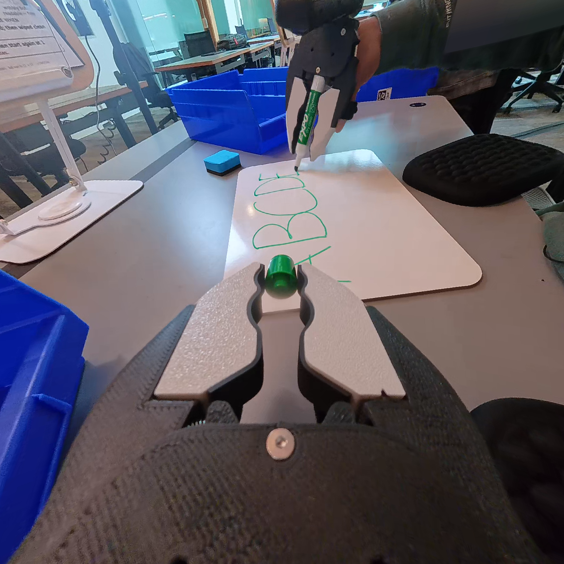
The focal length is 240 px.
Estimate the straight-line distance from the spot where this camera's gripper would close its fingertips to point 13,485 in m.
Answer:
0.159

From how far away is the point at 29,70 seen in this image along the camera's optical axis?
0.969 feet

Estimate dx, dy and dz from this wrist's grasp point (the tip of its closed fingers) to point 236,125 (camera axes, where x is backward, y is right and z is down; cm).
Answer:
(-30.5, -8.5, -28.9)

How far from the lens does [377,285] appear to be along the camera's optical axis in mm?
208

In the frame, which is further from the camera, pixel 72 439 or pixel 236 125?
pixel 236 125

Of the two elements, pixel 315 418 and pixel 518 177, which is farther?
pixel 518 177

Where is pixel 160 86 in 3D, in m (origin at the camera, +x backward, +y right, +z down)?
(-3.628, -1.862, -2.993)

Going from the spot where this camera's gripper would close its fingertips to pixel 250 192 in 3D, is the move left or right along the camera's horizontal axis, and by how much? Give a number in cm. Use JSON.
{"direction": "left", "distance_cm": 4.8}

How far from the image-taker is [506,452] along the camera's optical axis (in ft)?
0.365

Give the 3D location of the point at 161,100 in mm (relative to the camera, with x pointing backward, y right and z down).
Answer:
(-3427, -1742, -2623)

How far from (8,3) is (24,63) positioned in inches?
2.75

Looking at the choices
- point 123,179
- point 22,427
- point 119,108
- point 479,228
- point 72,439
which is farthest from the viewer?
point 119,108

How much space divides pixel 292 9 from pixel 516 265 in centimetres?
31.1

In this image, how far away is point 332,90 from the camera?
30.7 centimetres

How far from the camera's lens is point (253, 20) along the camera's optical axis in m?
4.825

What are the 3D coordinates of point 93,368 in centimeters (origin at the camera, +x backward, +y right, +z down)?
(-18.9, -15.1, 6.9)

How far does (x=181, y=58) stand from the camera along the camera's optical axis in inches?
177.30

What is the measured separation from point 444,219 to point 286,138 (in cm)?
36.3

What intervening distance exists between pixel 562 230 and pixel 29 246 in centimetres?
60.2

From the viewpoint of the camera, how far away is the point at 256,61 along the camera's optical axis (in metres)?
3.905

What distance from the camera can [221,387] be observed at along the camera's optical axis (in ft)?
0.213

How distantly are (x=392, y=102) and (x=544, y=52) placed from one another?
1.126ft

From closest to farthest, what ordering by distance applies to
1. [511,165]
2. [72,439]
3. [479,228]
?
[72,439] < [479,228] < [511,165]

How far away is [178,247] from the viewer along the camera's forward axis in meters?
0.288

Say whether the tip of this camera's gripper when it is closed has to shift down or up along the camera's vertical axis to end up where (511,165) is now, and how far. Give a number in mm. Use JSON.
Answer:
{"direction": "up", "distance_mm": 128}

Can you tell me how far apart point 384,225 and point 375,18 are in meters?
0.260
